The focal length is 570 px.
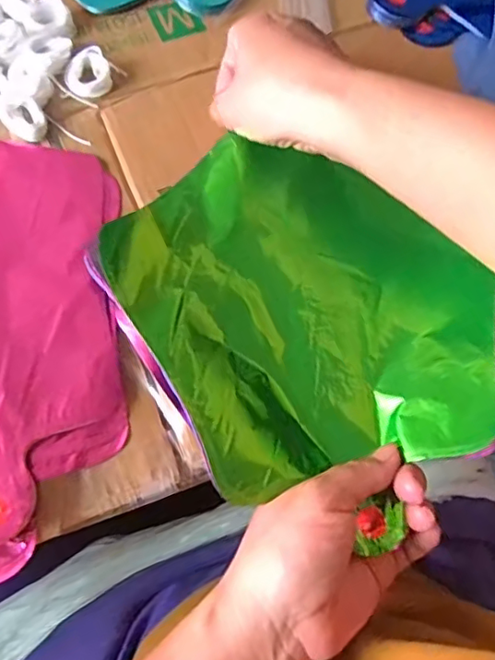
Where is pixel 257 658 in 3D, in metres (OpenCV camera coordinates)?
(0.004, 0.143, 0.253)

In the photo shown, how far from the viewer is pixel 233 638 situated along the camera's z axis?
0.831 feet

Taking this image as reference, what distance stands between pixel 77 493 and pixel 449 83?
356 mm

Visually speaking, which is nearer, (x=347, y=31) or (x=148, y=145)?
(x=148, y=145)

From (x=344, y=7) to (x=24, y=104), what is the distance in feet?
0.774

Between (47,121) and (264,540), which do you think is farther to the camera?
(47,121)

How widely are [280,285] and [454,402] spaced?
11.5 centimetres

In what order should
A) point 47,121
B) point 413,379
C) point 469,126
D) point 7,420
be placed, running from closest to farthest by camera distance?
1. point 469,126
2. point 7,420
3. point 413,379
4. point 47,121

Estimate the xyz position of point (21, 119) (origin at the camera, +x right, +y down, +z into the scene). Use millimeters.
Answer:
(-142, -132, 353)

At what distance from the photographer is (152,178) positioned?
1.175 feet

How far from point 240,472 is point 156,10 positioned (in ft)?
1.063

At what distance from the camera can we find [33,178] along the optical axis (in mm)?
343

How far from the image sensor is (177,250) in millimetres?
328

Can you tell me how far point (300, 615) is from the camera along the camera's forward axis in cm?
26.0

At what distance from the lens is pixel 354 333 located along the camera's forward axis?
0.340 metres

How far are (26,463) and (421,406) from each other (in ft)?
0.685

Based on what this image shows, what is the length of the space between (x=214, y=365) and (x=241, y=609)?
118 millimetres

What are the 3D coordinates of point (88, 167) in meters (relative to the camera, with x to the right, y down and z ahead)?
(-0.099, -0.101, 0.352)

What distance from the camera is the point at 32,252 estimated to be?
0.327 m

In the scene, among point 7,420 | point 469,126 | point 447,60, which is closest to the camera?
point 469,126

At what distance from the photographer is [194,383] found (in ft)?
0.981

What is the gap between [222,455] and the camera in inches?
11.20

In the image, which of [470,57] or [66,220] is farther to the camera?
[470,57]
